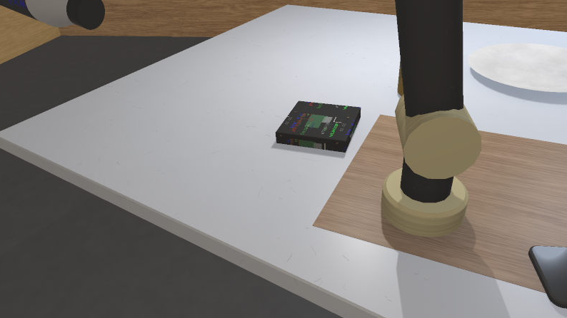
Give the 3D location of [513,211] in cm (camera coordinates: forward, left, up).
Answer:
(45.8, -26.5, -6.0)

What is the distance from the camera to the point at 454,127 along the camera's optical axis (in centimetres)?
36.2

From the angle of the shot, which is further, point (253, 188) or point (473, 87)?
point (473, 87)

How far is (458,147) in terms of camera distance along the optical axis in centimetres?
37.3

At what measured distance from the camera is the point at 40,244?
58.02 inches

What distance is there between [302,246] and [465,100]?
43.3 cm

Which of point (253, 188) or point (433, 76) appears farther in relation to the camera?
point (253, 188)

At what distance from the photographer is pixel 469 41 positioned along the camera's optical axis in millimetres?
927

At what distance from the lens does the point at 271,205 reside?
0.497 m

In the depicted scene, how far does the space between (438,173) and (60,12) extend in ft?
1.234

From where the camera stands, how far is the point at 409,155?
15.11 inches

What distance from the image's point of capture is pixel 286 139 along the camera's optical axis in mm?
605

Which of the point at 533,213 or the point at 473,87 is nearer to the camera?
the point at 533,213

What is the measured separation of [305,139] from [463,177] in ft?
0.724

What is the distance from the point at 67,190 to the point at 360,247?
1.648 m

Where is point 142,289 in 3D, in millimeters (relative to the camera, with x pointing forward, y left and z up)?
(1276, 440, -408)

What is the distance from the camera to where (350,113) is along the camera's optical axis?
638 millimetres
